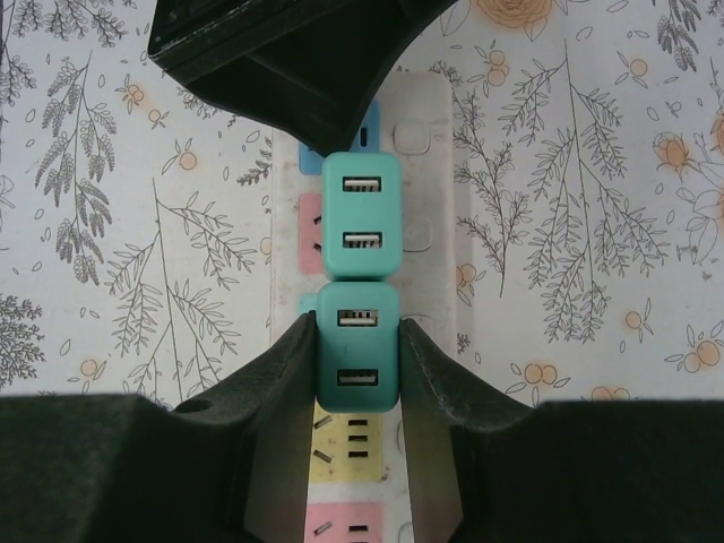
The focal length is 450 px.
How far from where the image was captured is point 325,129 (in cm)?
16.3

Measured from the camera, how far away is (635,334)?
0.728 feet

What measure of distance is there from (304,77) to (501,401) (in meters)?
0.11

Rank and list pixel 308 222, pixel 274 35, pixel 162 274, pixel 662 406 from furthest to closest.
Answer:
pixel 162 274 → pixel 308 222 → pixel 274 35 → pixel 662 406

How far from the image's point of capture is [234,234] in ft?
0.70

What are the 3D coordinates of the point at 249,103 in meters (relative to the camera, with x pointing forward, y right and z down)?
(0.139, -0.036, -0.052)

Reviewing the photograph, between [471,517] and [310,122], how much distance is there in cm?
13.8

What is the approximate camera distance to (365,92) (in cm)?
14.5

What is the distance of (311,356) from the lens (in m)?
0.11

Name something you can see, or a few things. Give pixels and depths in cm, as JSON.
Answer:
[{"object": "white power strip", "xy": [436, 226], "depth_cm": 18.9}]

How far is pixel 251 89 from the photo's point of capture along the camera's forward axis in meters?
0.14

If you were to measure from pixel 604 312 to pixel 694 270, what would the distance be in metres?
0.05

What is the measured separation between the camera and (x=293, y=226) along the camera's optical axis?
0.607 ft

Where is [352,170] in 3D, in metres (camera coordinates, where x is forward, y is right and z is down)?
(0.140, -0.004, -0.031)

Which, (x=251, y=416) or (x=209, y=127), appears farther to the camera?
(x=209, y=127)

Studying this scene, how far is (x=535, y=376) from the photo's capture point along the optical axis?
0.22 metres

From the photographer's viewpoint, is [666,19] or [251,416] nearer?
[251,416]
